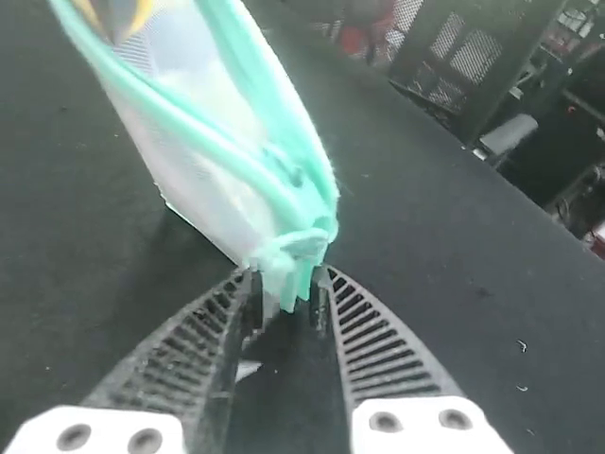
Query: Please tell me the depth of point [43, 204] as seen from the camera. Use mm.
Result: About 288 millimeters from the camera.
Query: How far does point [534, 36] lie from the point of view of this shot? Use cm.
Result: 46.3 centimeters, roughly.
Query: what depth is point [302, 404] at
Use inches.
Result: 10.0 inches from the camera.
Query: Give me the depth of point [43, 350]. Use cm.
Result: Roughly 23.4 centimeters from the viewpoint.
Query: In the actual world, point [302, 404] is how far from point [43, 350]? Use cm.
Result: That's roughly 14.8 centimeters.
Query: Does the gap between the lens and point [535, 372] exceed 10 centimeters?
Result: Yes
